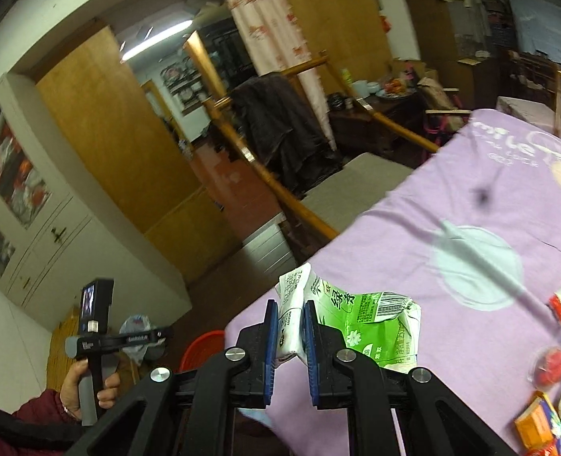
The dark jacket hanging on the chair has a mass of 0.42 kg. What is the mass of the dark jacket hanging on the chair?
The dark jacket has a mass of 0.42 kg.
Which is further into the scene, point (351, 323) or point (164, 133)?
point (164, 133)
Point (192, 347) closer than 0.8 m to the lens?
yes
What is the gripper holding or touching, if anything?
The gripper appears to be holding a crumpled green and white packet or wrapper between its black fingers.
quick q: point (101, 180) under 1.8 m from the cam?
yes
Could you check if the purple cloth at (469, 197) is closer to the camera than 0.6 m?
yes
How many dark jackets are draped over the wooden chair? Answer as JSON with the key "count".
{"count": 1}
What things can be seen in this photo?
In view are a table with a pale purple cover, a wooden chair with dark clothing on it, a green and white crumpled item, a black gripper, a hand on a black device, a patterned curtain, wooden doors and some colourful items at the right edge.
